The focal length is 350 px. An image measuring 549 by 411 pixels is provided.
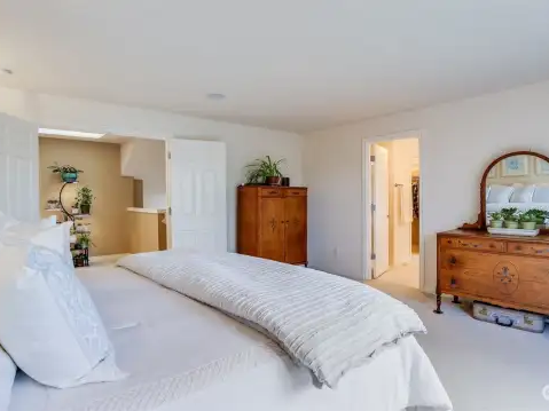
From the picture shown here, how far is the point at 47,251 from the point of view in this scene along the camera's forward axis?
40.6 inches

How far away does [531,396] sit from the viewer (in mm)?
2083

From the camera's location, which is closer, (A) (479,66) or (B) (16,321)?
(B) (16,321)

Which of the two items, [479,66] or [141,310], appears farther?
[479,66]

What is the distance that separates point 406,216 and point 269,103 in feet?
12.3

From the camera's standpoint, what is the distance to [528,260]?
120 inches

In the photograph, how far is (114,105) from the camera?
375cm

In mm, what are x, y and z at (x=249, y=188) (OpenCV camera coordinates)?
(-339, -226, 4628)

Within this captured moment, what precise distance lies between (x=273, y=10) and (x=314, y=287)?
1.51m

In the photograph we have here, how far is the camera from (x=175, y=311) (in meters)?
1.42

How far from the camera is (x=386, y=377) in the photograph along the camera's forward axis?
1.39m

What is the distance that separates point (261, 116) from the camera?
4408mm

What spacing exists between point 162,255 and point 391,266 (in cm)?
449

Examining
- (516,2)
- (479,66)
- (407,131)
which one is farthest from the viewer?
(407,131)

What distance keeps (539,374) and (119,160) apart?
6.53 m

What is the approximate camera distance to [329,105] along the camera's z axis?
395 cm

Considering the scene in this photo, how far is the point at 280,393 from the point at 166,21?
2028 mm

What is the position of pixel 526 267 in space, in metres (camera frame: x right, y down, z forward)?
(2.07, 0.51, 3.05)

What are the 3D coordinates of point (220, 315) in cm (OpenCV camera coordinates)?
(-22, 44, 139)

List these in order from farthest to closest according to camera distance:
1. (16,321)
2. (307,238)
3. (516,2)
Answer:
(307,238) → (516,2) → (16,321)

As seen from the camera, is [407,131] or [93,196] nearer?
[407,131]

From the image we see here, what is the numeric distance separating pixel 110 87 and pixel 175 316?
2.64 meters

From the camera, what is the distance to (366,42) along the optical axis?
240 centimetres
